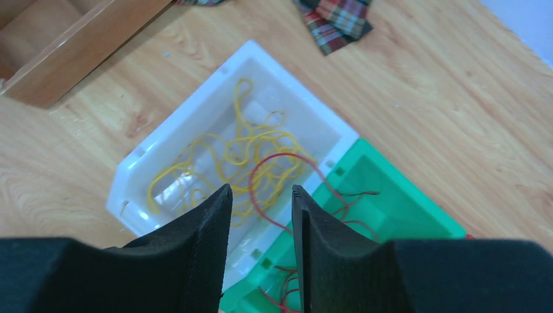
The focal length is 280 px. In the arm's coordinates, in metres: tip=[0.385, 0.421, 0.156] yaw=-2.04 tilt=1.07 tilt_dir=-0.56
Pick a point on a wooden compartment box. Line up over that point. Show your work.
Wooden compartment box: pixel (60, 45)
Spot straight below the gripper: (246, 200)
Offset right in the image: about -0.157 m
Offset up in the image: about 0.121 m
Image right, in the arm's axes = (cos(yaw), sin(yaw)) = (cos(-2.04), sin(-2.04)) = (-0.452, -0.892)
Image up, in the arm's axes = (-sin(yaw), cos(yaw)) = (0.892, -0.452)
Move = offset right * image right + offset up * image up = -0.157 * (-0.452, -0.892) + 0.121 * (0.892, -0.452) = (0.179, 0.085) m
Target = tip + move = (0.385, 0.421) + (0.179, 0.085) = (0.564, 0.506) m
Distance to move = sqrt(0.179^2 + 0.085^2) = 0.198 m
Lined up already (within 0.02 m)? 0.198 >= 0.02, so no
